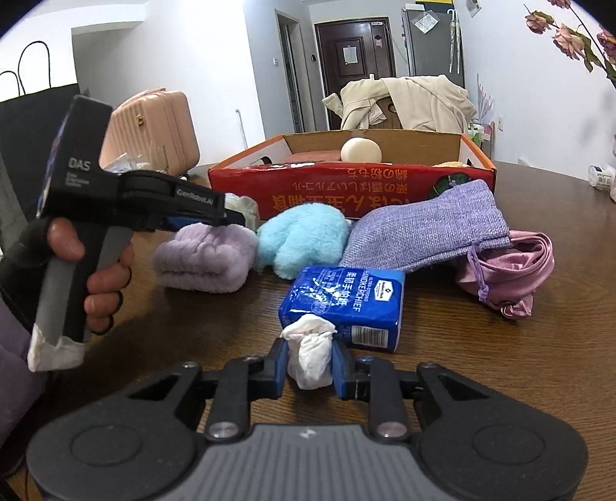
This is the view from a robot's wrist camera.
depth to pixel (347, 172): 269mm
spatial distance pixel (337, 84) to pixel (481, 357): 4863mm
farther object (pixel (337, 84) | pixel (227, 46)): Pixel (337, 84)
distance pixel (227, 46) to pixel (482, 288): 3082mm
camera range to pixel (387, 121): 959mm
